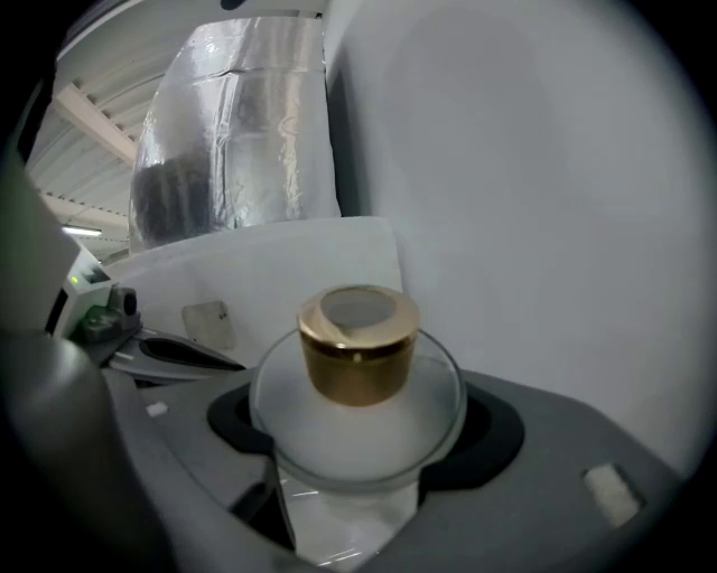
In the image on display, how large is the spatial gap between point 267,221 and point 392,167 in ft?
0.630

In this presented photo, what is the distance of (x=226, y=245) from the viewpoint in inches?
5.90

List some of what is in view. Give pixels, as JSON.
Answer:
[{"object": "small clear round bottle", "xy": [356, 431]}, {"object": "gold cap", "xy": [359, 341]}]

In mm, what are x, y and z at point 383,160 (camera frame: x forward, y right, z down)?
(223, 35, -186)

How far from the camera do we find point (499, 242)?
11.4cm

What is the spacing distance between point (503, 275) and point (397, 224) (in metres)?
0.151

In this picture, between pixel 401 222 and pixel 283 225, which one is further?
pixel 401 222

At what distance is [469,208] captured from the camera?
0.132m

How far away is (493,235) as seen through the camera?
0.118m

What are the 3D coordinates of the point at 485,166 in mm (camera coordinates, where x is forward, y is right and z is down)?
(107, 106, -99)

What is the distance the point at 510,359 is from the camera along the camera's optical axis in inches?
4.46

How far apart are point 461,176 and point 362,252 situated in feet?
0.446

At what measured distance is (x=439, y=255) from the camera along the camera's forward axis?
0.174m

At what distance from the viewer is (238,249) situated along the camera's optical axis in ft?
0.507

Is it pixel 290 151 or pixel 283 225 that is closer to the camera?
pixel 283 225

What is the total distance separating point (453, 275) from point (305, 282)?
0.525ft

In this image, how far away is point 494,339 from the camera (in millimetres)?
128

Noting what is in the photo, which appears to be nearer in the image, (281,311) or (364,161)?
(281,311)
